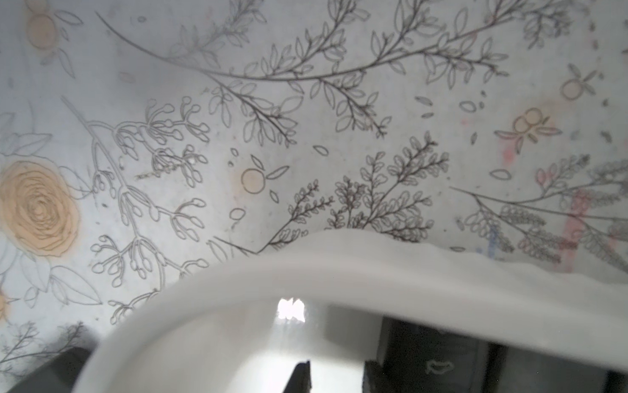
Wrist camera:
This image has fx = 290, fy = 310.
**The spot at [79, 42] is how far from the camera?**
About 11.6 centimetres.

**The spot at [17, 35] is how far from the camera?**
About 12.1 centimetres.

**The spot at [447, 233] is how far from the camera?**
About 9.8 centimetres.

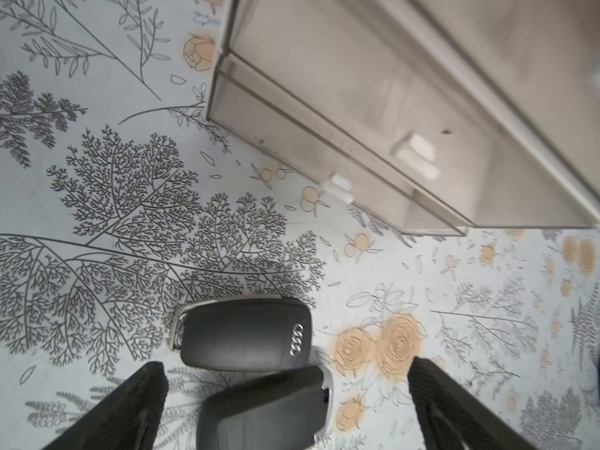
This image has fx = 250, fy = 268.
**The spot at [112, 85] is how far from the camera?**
About 11.4 centimetres.

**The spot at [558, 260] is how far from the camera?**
About 29.1 centimetres.

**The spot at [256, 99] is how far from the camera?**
About 10.0 centimetres.

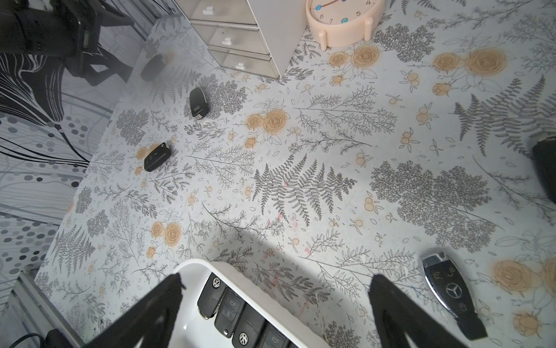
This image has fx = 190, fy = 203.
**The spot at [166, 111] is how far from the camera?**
About 45.0 centimetres.

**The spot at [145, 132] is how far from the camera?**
About 45.7 centimetres.

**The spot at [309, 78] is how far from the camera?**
About 33.8 centimetres.

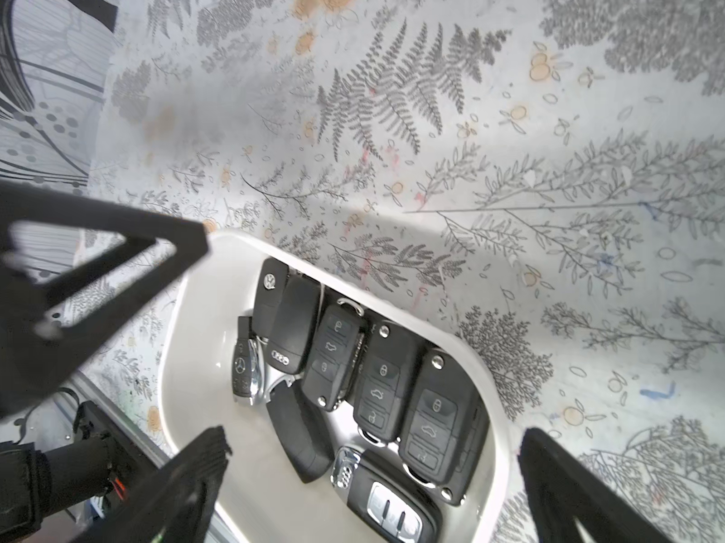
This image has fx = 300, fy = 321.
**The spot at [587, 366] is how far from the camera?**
About 16.0 centimetres.

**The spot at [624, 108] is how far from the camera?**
About 16.0 centimetres.

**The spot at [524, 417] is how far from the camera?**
About 17.4 centimetres.

